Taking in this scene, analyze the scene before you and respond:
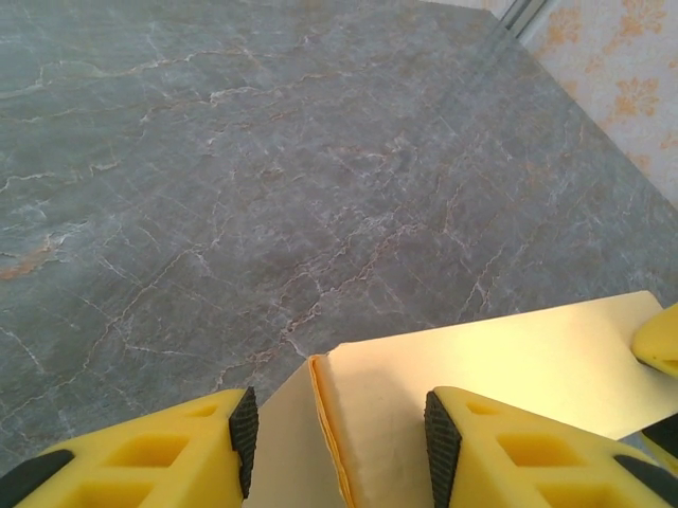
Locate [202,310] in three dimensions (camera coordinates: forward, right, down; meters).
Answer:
(0.196, -0.062, 0.026)

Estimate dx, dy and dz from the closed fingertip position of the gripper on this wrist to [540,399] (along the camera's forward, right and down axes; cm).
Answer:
(1.7, 5.4, 0.4)

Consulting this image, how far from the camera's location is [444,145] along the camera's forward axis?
0.35m

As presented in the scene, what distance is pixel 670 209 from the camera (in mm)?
467

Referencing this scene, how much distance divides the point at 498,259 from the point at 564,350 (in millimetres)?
184

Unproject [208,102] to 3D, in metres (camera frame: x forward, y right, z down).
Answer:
(0.270, -0.082, -0.100)

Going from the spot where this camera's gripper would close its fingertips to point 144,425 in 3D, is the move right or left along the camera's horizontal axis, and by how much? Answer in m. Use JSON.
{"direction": "left", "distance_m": 0.034}

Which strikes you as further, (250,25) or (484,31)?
(484,31)

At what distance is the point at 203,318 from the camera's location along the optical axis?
0.19m

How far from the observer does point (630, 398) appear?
12.6 centimetres

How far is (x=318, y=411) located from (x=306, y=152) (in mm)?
217

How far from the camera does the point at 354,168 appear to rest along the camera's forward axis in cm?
29.1

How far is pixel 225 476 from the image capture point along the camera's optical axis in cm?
7.3

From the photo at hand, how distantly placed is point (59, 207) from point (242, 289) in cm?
9.3

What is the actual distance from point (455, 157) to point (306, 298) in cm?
20.3

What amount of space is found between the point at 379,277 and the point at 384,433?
0.533ft

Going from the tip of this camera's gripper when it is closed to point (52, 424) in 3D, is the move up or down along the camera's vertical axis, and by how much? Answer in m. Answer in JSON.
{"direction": "down", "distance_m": 0.028}

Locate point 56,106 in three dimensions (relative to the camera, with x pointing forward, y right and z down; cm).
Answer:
(22.4, -15.0, -8.1)

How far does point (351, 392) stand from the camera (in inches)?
3.55

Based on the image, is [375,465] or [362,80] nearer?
[375,465]

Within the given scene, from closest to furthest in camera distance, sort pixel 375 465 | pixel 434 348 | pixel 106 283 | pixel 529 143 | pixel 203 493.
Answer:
1. pixel 203 493
2. pixel 375 465
3. pixel 434 348
4. pixel 106 283
5. pixel 529 143

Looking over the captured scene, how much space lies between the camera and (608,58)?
1.764 feet

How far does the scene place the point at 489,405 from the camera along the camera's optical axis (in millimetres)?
80

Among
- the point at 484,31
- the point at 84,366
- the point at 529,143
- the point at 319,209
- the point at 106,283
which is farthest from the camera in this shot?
the point at 484,31

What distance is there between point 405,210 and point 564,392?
0.615ft

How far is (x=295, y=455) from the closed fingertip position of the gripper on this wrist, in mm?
21

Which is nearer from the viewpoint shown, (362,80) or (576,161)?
(362,80)
